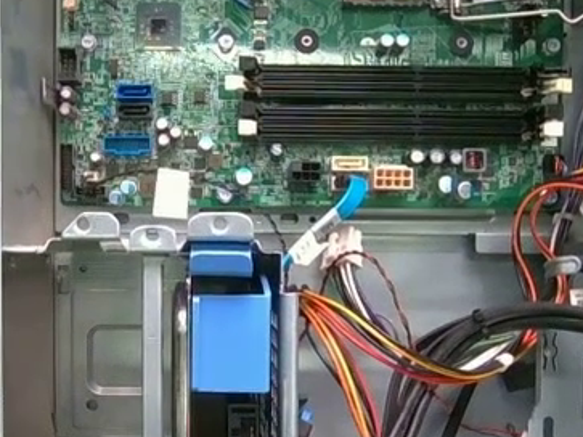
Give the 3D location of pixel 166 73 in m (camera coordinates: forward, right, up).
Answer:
(0.312, -0.062, 0.071)

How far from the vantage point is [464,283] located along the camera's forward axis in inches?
13.20

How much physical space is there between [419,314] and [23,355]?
0.637 ft

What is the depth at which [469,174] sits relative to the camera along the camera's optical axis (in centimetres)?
32.6

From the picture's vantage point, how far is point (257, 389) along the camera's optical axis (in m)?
0.168

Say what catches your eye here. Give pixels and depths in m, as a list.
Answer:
- disk (230, 341): 0.168 m

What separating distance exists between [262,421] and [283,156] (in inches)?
6.52

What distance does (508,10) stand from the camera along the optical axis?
0.331m

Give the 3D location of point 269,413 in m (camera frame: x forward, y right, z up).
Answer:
(0.175, -0.006, -0.054)

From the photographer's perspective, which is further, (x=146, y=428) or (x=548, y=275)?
(x=548, y=275)

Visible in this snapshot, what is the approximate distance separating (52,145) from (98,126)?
0.080 feet

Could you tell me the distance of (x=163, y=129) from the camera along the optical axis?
307 mm

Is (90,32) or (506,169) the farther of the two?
(506,169)

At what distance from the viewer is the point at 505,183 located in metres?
0.329

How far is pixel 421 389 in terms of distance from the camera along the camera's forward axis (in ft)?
0.904

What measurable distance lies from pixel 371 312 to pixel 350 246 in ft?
0.111

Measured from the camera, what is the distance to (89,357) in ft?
1.028
